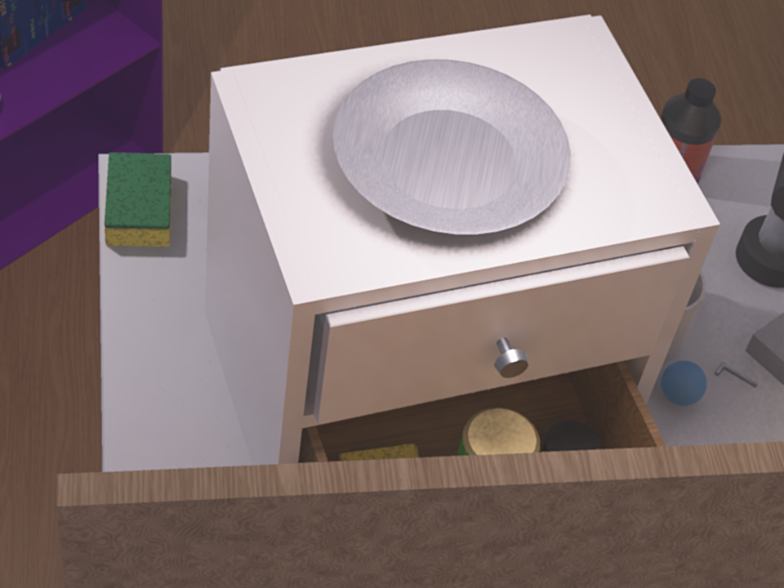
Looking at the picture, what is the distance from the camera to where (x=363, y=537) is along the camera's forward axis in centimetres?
91.1

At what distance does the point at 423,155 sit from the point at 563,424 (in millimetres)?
337

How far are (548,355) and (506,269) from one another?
0.127 metres

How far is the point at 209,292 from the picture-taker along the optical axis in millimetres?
1536

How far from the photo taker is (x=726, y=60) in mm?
3264

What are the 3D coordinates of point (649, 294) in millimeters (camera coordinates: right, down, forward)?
(210, 0, 1312)

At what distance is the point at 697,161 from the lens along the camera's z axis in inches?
67.56

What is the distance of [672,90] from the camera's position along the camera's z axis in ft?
10.476

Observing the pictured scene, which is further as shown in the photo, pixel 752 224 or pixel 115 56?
pixel 115 56

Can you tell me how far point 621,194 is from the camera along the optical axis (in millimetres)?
1293

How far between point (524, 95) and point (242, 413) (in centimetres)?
40.2

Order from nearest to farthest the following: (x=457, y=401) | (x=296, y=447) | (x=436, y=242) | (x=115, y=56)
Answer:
(x=436, y=242)
(x=296, y=447)
(x=457, y=401)
(x=115, y=56)

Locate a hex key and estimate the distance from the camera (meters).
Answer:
(735, 373), 1.603 meters

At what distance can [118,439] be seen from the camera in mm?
1483

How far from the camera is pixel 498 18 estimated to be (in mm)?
3270

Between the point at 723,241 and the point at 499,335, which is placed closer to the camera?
the point at 499,335

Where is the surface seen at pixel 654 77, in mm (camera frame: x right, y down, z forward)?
(523, -431, 3209)

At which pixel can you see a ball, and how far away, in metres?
(683,383), 1.544 metres

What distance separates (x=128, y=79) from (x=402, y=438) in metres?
1.509
